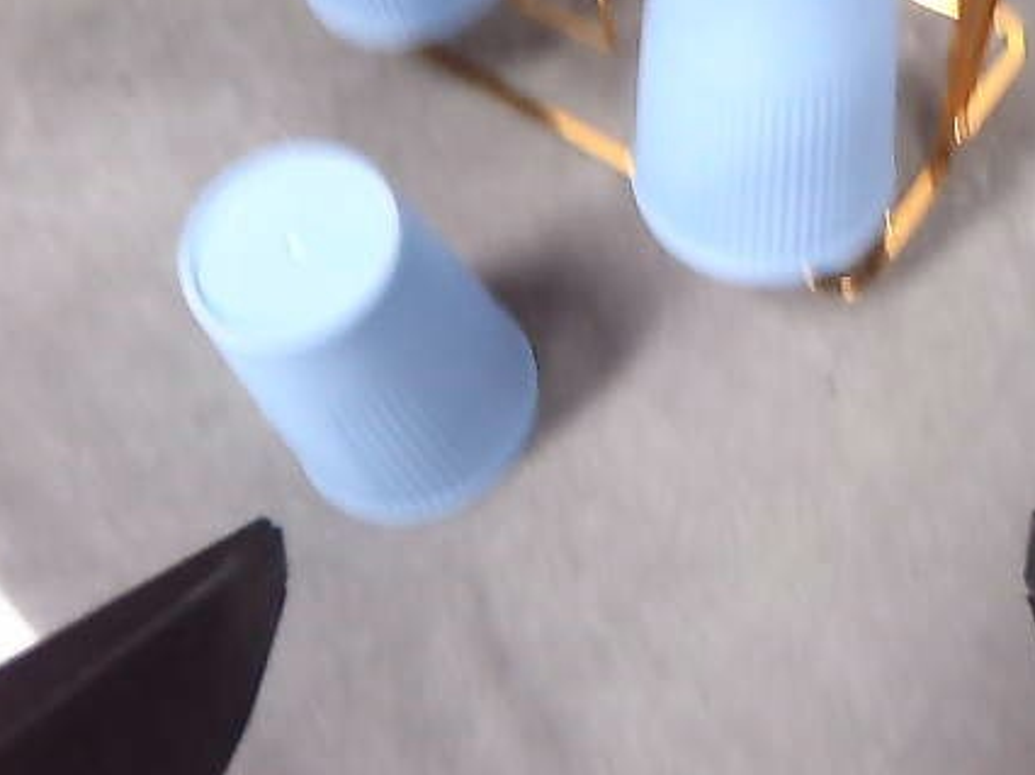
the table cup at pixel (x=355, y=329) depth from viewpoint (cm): 26.8
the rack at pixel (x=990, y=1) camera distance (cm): 30.9
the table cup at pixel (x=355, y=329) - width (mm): 65
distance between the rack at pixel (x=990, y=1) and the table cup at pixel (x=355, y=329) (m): 0.195
